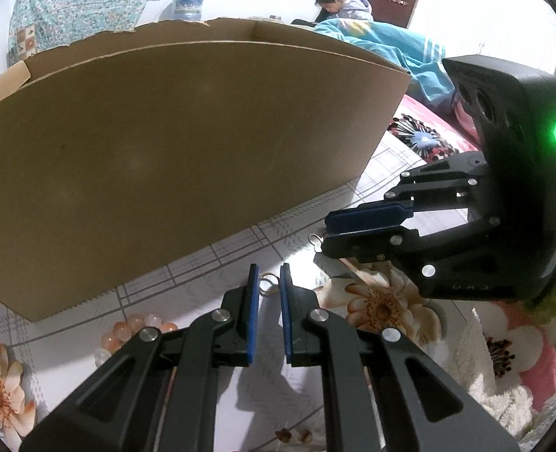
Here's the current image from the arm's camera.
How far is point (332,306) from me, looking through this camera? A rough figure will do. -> 13 cm
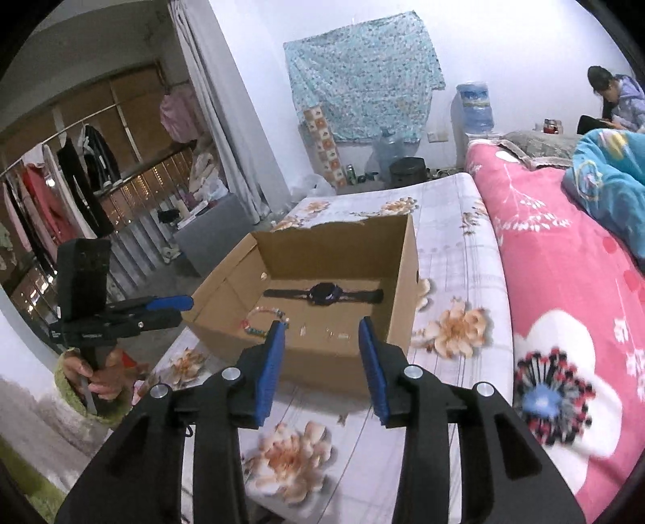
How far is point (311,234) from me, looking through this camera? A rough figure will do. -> 41 cm
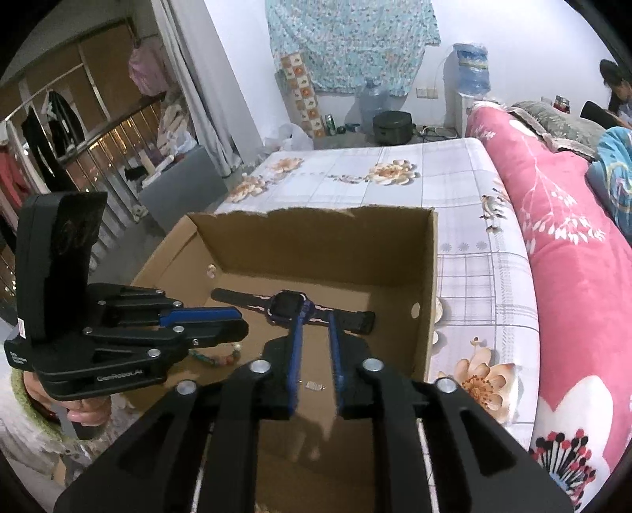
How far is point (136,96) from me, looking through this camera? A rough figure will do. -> 161 cm
